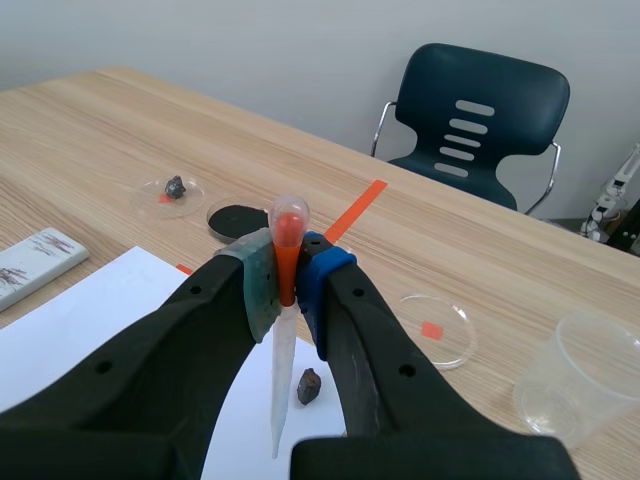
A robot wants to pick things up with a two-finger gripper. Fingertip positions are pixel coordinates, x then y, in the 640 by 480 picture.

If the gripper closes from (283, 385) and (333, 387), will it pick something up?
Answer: Yes

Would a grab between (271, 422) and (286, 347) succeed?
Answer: No

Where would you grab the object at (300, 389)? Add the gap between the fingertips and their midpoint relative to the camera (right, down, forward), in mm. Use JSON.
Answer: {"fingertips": [[285, 388], [330, 389]], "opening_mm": 40, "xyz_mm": [-15, 131, 339]}

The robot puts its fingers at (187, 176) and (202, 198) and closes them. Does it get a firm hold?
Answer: No

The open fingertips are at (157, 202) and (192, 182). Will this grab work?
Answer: Yes

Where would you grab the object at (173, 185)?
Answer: [[161, 181], [190, 201]]

